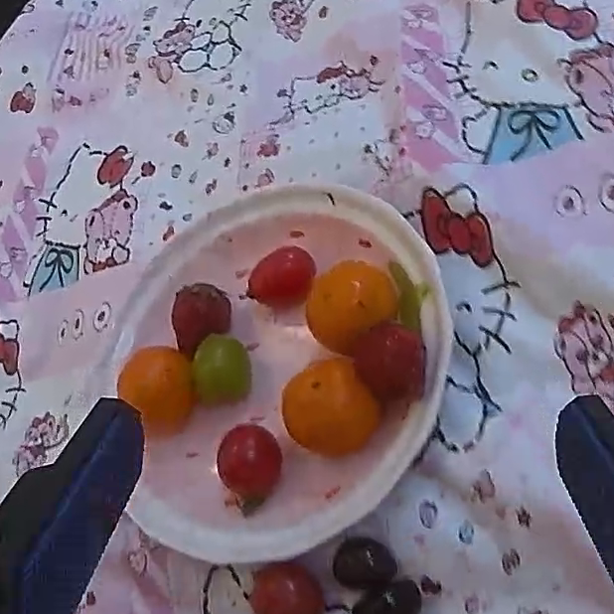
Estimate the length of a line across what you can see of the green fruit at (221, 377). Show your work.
Physical size: about 3.4 cm
Edge pixels: (221, 335), (221, 402)
Apparent size = 402 - 335 = 67 px
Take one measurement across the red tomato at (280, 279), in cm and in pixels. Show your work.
Physical size: about 3.3 cm
Edge pixels: (269, 305), (296, 246)
Apparent size = sqrt((296 - 269)^2 + (305 - 246)^2) = 65 px
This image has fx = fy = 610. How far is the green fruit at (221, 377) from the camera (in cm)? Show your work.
Depth = focal length * physical size / apparent size = 610 * 3.4 / 67 = 31.0 cm
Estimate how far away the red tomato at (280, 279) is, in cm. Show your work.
Depth = focal length * physical size / apparent size = 610 * 3.3 / 65 = 31.0 cm
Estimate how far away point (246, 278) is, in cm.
34.4
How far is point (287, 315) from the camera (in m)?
0.321
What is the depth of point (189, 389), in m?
0.295
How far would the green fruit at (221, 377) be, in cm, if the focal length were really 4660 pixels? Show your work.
Depth = focal length * physical size / apparent size = 4660 * 3.4 / 67 = 236.5 cm
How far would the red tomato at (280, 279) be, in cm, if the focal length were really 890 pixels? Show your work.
Depth = focal length * physical size / apparent size = 890 * 3.3 / 65 = 45.2 cm
